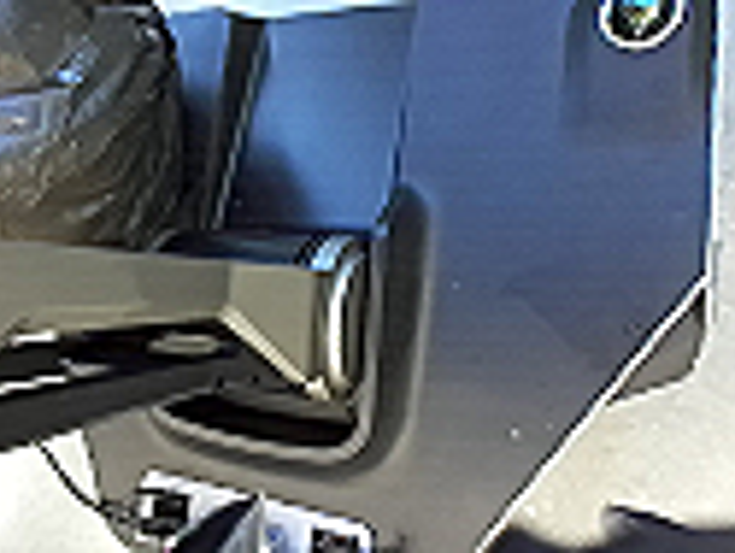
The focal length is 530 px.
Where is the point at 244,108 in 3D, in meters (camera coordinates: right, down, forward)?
(-0.117, -0.159, 0.500)

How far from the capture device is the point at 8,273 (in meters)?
0.172

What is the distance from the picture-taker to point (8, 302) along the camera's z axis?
0.563 ft

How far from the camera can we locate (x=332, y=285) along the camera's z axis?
0.350 meters

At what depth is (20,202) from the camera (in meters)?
0.330

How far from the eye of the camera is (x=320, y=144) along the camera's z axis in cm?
49.5

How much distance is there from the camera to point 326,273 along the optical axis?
348 millimetres

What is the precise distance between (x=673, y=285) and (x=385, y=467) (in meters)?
0.241

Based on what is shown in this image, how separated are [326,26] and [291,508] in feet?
1.471

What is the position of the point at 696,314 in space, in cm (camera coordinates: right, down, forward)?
(22.8, 2.7, 36.9)

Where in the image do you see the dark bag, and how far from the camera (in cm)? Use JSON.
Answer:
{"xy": [26, 120], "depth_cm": 32.0}

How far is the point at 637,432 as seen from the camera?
24.94 inches

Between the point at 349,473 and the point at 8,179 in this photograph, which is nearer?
the point at 8,179

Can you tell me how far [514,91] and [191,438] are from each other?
0.390 metres

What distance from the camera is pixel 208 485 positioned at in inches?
18.32

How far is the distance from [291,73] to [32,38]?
9.50 inches

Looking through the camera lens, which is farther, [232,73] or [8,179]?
[232,73]

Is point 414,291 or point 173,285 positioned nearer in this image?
point 173,285
